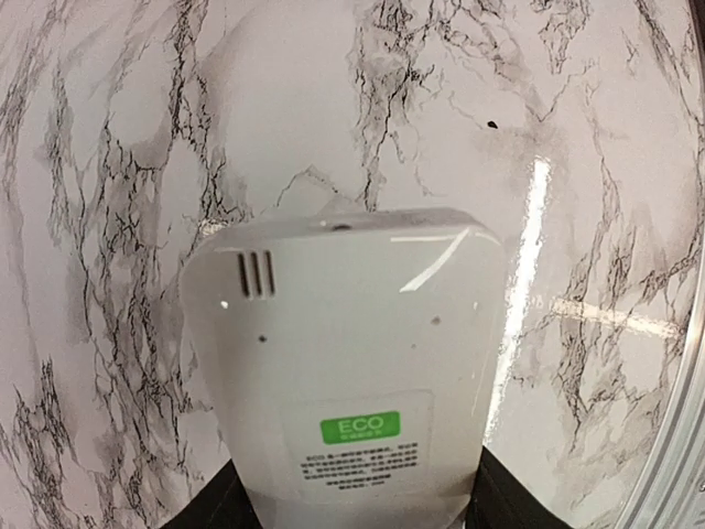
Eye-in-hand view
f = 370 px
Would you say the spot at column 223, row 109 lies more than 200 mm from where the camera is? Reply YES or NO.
NO.
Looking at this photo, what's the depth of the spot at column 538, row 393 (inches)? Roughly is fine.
7 in.
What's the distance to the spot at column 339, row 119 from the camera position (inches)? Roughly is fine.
6 in.
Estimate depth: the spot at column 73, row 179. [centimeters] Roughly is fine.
17 cm.
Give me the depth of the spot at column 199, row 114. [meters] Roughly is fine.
0.17 m.
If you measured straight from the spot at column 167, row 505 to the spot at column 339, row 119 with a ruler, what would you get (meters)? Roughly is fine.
0.24 m.
